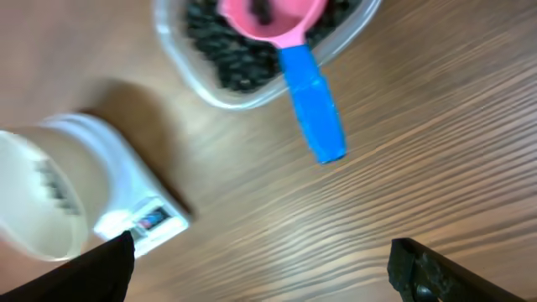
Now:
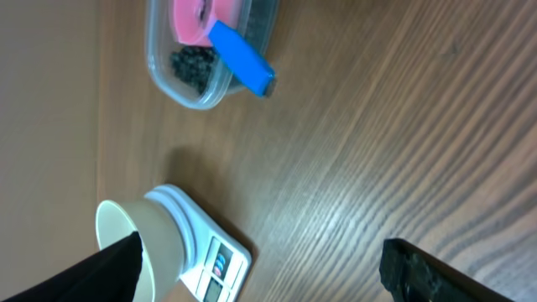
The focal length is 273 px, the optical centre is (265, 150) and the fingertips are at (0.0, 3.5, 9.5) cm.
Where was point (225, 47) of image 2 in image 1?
[306, 104]
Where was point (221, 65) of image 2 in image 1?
[280, 85]
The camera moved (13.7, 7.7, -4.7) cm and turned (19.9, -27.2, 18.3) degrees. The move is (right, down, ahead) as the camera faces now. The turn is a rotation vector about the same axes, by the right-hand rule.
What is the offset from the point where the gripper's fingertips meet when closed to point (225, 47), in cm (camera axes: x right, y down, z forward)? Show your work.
Same point in image 1: (306, 104)
Lens distortion: small
Without the rotation = (306, 104) rotated by (-19.9, 27.2, -18.3) degrees = (454, 164)
Parallax in x = 454 - 225 = 229 px
Pixels from centre = 454 - 265 = 189 px
Depth = (focal length * move right - pixels from centre * move ahead) / parallax = (273 * 13.7 - 189 * (-4.7)) / 229 = (3740.1 - (-888.3)) / 229 = 4628.4 / 229 = 20.2 cm
Right of the camera = (x - centre x) * depth / focal length = (225 - 265) * 20.2 / 273 = -3.0 cm
Down from the camera = (y - centre y) * depth / focal length = (47 - 150) * 20.2 / 273 = -7.6 cm
Offset = (right, down, depth) - fingertips = (-3.0, -7.6, 20.2) - (0.0, 3.5, 9.5) = (-3.0, -11.1, 10.7) cm
Between the fingers? no
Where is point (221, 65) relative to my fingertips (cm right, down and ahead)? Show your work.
Same point in image 1: (280, 85)
Lens distortion: small
Without the rotation = (280, 85) rotated by (-19.9, 27.2, -18.3) degrees = (412, 155)
Parallax in x = 412 - 221 = 191 px
Pixels from centre = 412 - 265 = 147 px
Depth = (focal length * move right - pixels from centre * move ahead) / parallax = (273 * 13.7 - 147 * (-4.7)) / 191 = (3740.1 - (-690.9)) / 191 = 4431 / 191 = 23.2 cm
Right of the camera = (x - centre x) * depth / focal length = (221 - 265) * 23.2 / 273 = -3.7 cm
Down from the camera = (y - centre y) * depth / focal length = (65 - 150) * 23.2 / 273 = -7.2 cm
Offset = (right, down, depth) - fingertips = (-3.7, -7.2, 23.2) - (0.0, 3.5, 9.5) = (-3.7, -10.7, 13.7) cm
Between the fingers? no
